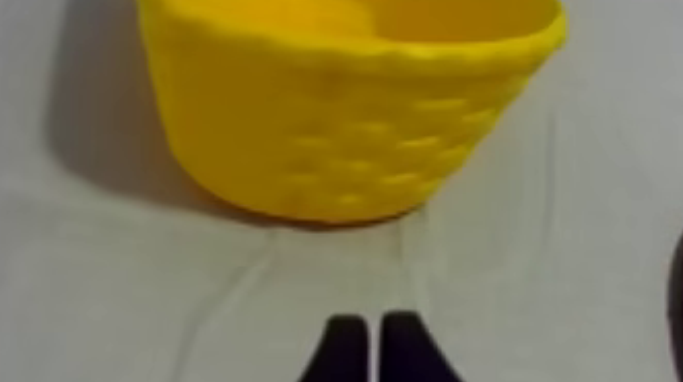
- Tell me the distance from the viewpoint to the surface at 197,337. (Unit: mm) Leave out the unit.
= 319
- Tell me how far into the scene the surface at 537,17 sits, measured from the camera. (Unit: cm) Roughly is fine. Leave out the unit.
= 36
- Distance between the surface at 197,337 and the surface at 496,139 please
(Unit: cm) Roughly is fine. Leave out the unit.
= 23
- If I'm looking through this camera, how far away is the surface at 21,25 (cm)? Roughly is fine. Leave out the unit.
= 45
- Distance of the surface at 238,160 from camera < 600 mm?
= yep
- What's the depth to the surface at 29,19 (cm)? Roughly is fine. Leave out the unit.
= 45
